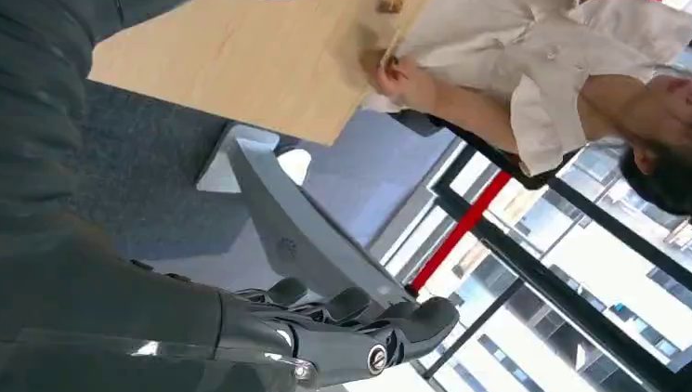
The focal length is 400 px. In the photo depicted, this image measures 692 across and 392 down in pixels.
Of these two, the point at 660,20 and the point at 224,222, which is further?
the point at 224,222

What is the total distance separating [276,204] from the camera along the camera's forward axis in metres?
1.438

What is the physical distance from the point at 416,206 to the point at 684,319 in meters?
2.115

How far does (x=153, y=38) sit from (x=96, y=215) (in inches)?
50.02

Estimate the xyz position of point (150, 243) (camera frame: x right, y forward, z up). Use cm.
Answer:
(-83.4, 171.0, -20.5)

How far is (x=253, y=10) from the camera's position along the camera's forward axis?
17.46 inches

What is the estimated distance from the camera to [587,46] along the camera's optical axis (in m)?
0.790

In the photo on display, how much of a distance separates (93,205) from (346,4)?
1.265 m

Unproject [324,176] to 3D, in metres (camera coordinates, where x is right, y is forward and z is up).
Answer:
(-0.126, 2.377, 0.116)

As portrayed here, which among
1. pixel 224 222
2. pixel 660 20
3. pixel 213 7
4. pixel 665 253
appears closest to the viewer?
pixel 213 7

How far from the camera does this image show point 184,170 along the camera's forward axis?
1575 millimetres

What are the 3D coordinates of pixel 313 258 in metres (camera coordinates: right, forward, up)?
(-0.109, 1.344, -0.211)

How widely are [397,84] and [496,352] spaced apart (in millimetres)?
3484

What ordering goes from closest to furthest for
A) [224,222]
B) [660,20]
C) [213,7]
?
1. [213,7]
2. [660,20]
3. [224,222]

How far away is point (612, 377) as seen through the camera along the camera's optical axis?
3074mm

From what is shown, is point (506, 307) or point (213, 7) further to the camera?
point (506, 307)

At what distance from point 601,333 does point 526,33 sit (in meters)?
2.985

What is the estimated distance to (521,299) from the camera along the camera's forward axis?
3.472 m

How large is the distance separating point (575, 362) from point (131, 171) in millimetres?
3508

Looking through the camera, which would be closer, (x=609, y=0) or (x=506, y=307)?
(x=609, y=0)

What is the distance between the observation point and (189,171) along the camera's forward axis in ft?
5.216

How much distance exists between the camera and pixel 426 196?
354.1cm

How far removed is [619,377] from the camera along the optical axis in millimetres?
3055
